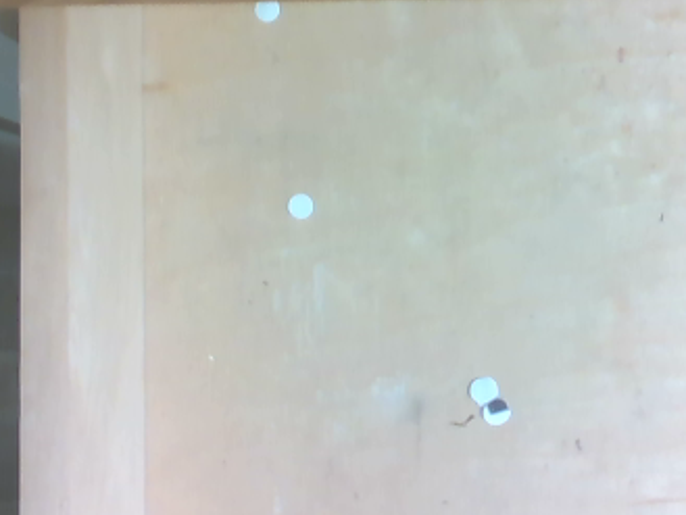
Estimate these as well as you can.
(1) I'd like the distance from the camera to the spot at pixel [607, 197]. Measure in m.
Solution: 0.396 meters.
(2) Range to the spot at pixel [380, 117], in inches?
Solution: 15.7 inches.
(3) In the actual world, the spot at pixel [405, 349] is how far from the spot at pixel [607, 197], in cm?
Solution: 8.0 centimeters.
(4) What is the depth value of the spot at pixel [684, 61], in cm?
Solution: 39.2 centimeters.
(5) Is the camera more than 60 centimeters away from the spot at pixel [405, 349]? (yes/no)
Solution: No.
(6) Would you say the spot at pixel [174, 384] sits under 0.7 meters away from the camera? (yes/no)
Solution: Yes.
